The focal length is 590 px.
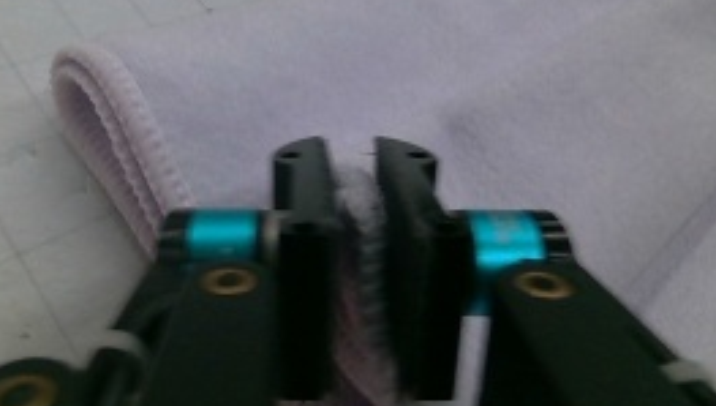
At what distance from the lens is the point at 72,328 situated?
10.6 cm

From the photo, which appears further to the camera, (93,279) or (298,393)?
(93,279)

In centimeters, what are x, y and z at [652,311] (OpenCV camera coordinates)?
(7.6, 2.8, 16.5)

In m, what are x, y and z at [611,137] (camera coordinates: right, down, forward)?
(0.070, -0.019, 0.173)

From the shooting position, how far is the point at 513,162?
0.482 feet

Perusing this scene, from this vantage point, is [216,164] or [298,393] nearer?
[298,393]

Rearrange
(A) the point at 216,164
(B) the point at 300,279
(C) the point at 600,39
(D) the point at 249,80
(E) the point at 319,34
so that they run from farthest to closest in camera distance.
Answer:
(C) the point at 600,39
(E) the point at 319,34
(D) the point at 249,80
(A) the point at 216,164
(B) the point at 300,279

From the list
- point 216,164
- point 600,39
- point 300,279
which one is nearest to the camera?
point 300,279

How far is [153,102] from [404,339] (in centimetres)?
6.0

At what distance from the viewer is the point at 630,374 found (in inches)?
2.39

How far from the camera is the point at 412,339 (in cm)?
8.3

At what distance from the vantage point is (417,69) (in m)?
0.17

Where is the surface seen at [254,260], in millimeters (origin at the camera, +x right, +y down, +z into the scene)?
(-14, 7, 77)

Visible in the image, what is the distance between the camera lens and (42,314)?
0.10m

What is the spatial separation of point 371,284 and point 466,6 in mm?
135

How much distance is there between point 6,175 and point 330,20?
0.09 m

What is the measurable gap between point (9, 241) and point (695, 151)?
18.7cm

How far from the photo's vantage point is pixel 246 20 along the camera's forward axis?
0.482 ft

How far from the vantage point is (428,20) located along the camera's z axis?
18.5 centimetres

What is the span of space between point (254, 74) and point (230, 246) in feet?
0.21

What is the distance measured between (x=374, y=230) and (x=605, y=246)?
79 millimetres

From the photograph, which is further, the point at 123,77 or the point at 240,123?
the point at 240,123

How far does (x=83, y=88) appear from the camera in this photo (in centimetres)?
10.4
